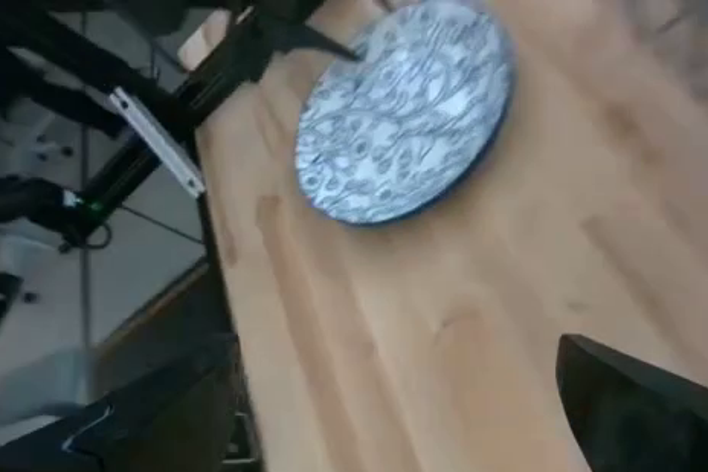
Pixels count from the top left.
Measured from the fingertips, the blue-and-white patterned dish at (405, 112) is 355 mm away.
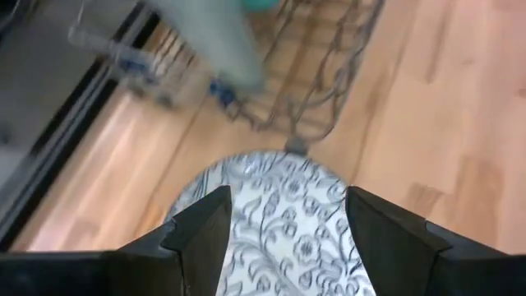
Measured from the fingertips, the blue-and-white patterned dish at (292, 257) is 174 mm away.
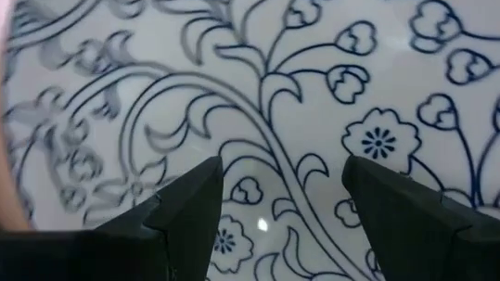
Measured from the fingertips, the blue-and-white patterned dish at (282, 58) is 41 mm away.
